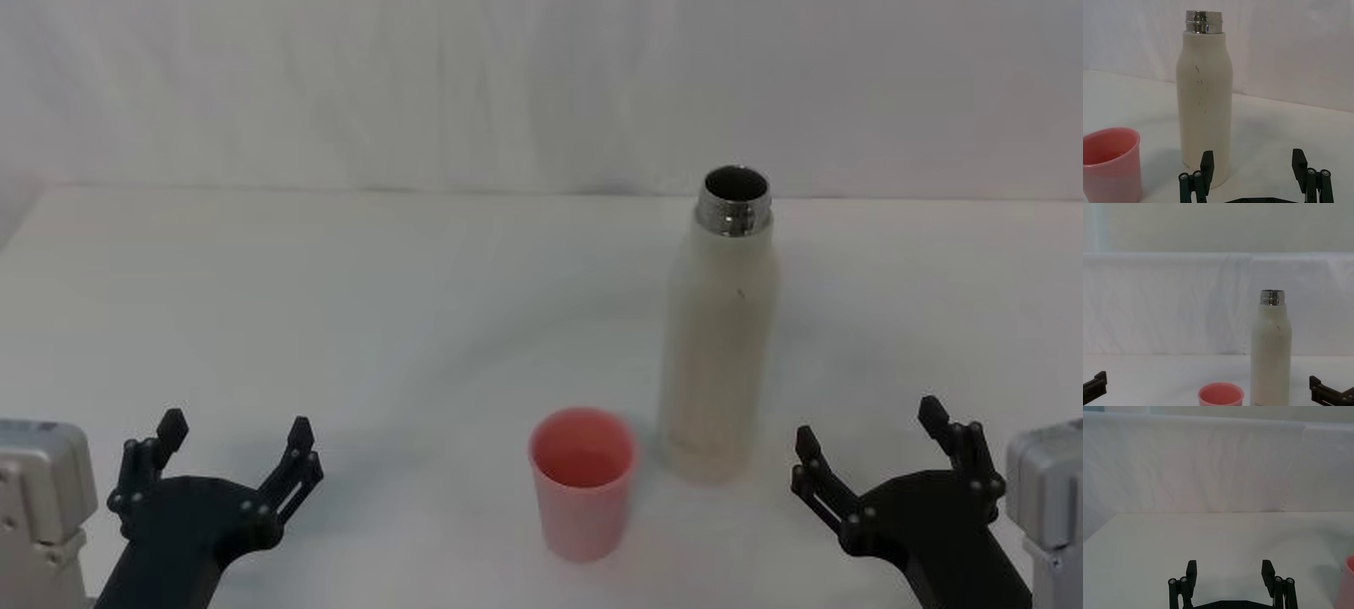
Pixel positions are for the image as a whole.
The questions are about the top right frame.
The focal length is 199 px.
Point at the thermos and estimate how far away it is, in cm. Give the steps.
Location: (1205, 104)
Opposite edges: (1177, 99), (1231, 99)
Apparent size = 1231 - 1177 = 54 px
Physical size: about 6.3 cm
Distance from the camera = focal length * physical size / apparent size = 199 * 6.3 / 54 = 23.2 cm
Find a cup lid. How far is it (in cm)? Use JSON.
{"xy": [1110, 167], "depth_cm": 19.6}
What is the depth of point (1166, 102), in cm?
51.3
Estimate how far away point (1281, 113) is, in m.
0.485
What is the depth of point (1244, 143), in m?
0.369
